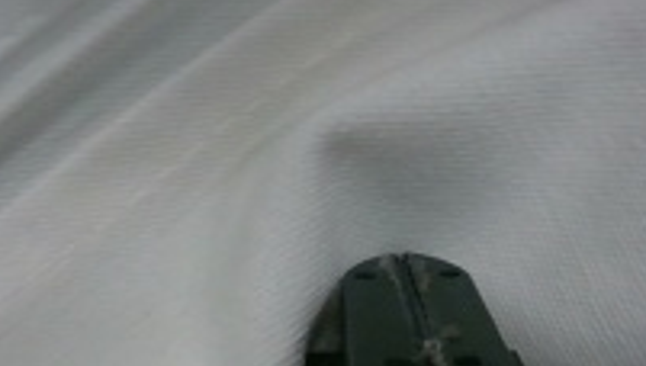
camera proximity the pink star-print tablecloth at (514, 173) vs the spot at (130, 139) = Not in frame
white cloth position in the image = (419, 168)
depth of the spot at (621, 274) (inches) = 3.7
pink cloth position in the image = No pink cloth visible
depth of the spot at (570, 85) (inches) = 4.1
